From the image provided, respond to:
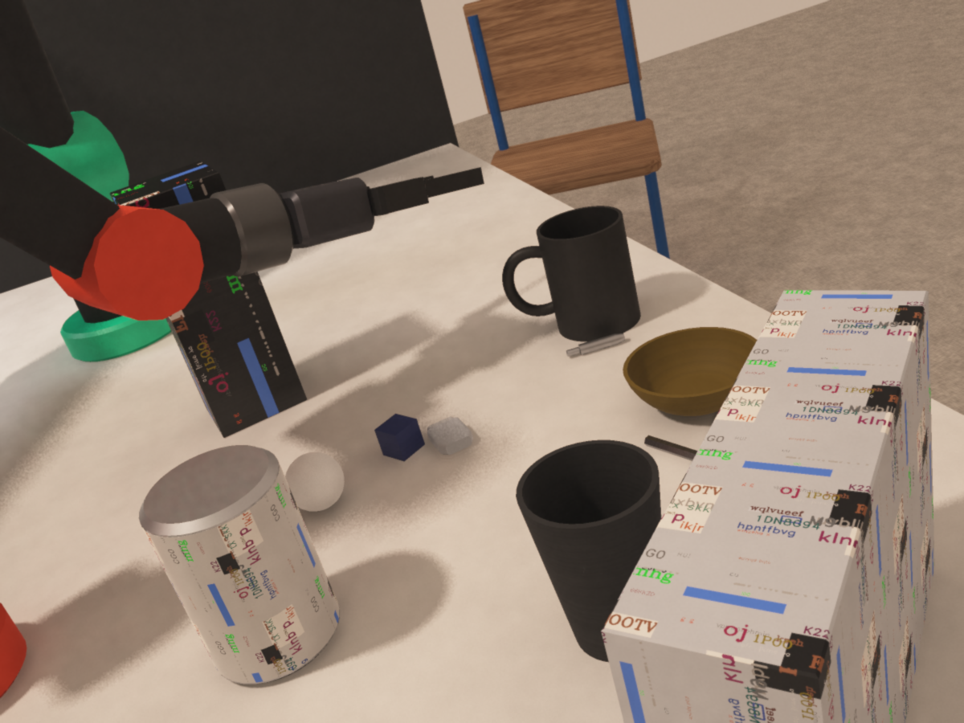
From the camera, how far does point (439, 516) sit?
1.900 ft

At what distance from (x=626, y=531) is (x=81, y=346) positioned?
0.76 m

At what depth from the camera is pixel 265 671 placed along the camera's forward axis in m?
0.48

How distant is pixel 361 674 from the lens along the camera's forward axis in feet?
1.56

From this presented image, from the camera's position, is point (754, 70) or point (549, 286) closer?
point (549, 286)

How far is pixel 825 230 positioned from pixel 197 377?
2.31 meters

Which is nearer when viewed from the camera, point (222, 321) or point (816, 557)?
point (816, 557)

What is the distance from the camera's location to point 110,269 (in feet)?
1.83

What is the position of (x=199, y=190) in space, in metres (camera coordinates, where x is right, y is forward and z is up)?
(-0.211, 0.677, 0.127)

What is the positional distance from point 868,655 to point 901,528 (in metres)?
0.07

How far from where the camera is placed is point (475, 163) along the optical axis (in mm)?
1308

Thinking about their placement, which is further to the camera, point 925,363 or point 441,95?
point 441,95

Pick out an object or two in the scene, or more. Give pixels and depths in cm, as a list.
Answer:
- mug (582, 274): 71.0 cm
- plug (596, 345): 71.7 cm

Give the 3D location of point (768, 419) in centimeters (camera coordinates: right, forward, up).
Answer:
(10.2, 32.3, -2.1)

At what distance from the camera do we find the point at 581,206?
3358 mm

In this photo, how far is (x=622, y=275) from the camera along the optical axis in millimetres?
721

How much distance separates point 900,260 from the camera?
7.774 feet

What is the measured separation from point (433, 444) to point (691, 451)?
0.616 ft
